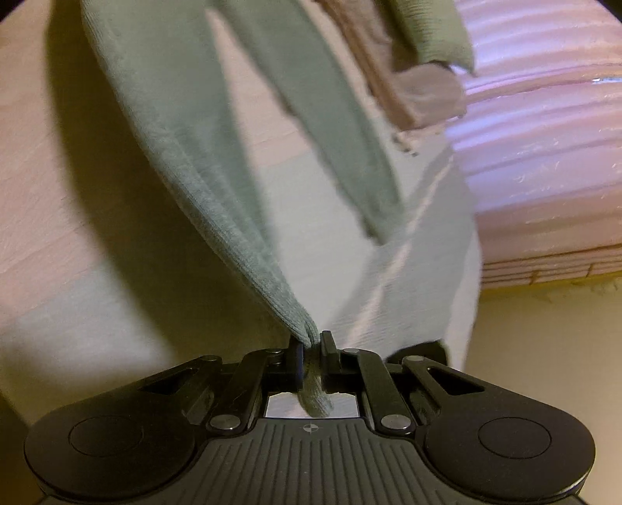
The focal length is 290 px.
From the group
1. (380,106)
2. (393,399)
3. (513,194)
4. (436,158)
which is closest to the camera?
(393,399)

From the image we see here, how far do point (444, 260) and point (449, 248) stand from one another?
0.09 m

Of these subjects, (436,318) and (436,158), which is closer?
(436,318)

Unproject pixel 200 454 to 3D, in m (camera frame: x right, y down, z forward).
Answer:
(-0.020, 0.038, 0.045)

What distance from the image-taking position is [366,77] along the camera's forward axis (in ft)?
1.89

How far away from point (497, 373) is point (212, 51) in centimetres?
186.0

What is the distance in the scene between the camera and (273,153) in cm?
32.6

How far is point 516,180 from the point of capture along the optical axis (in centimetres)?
134.1

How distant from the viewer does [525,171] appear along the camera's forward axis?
1272 mm

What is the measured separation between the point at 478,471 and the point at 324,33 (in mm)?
673

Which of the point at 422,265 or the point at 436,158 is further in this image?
the point at 436,158

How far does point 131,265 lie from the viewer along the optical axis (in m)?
0.19

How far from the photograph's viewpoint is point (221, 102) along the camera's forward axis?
27.9 cm

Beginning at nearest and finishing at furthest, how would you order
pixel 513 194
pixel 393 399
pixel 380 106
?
pixel 393 399
pixel 380 106
pixel 513 194

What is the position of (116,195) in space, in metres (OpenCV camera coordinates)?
(-0.144, -0.053, 0.190)

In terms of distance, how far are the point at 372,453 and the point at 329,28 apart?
721 mm

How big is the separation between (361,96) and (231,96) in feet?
1.13

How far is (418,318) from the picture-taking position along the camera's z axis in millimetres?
541

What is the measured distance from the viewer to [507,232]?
5.035 feet

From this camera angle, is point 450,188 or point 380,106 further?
point 450,188

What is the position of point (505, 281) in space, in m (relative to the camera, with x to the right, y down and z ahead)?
(1.480, 0.132, 1.698)

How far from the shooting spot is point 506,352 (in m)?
1.37

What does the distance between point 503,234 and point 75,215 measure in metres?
2.06
